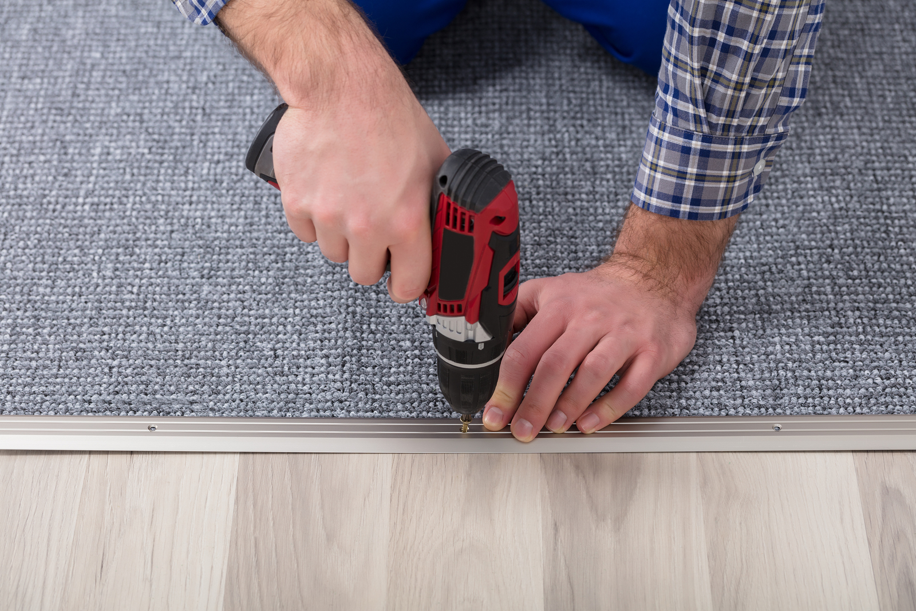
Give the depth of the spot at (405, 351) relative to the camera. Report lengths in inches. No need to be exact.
25 in.
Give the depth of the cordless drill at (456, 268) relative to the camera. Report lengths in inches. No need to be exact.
19 in.
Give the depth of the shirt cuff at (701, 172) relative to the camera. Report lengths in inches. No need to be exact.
23 in.
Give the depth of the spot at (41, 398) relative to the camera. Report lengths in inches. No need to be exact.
24 in.
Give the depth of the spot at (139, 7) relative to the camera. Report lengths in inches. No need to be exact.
32 in.
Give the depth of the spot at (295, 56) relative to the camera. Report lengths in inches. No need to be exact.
19 in.
